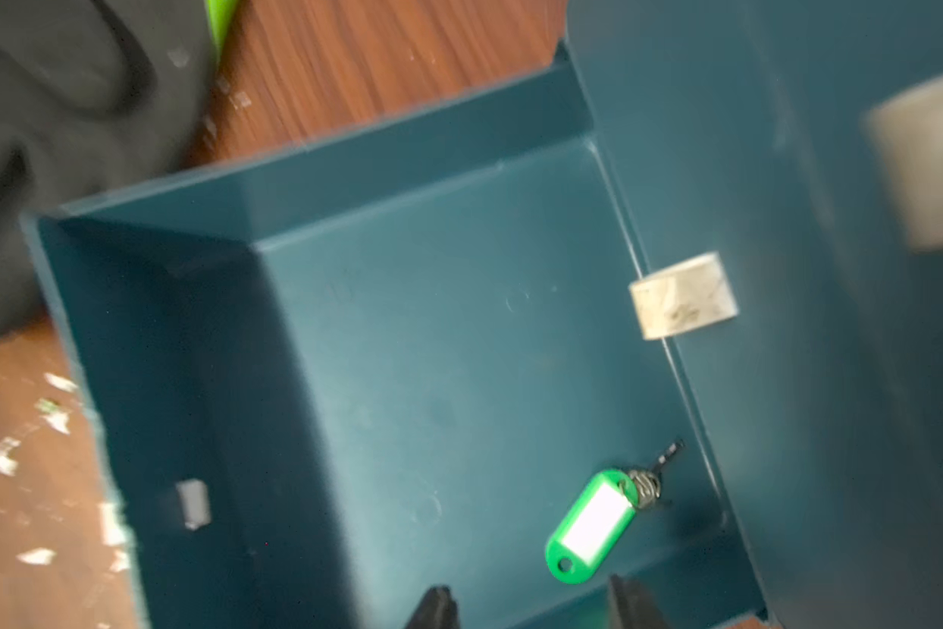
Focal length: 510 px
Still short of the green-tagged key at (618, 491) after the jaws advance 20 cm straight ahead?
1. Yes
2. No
2. No
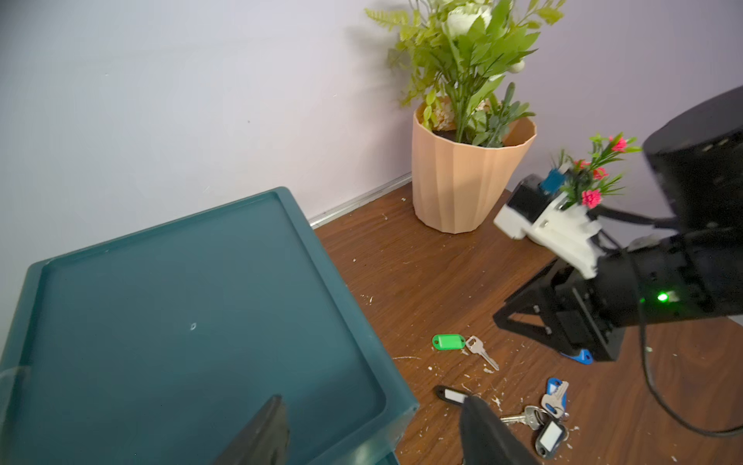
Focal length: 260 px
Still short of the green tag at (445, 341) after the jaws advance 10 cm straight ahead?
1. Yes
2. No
1. Yes
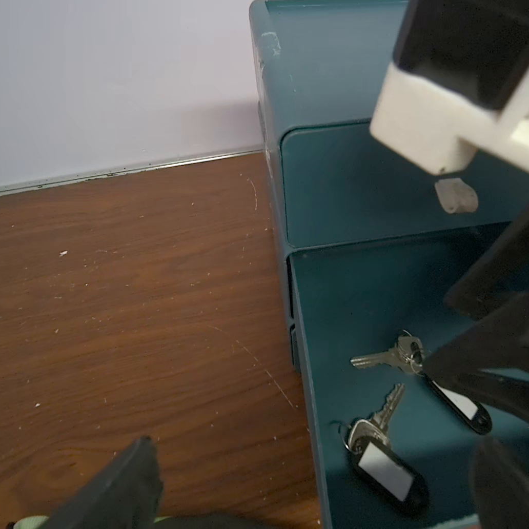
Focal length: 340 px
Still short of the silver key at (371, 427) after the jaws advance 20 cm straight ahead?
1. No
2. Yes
1. No
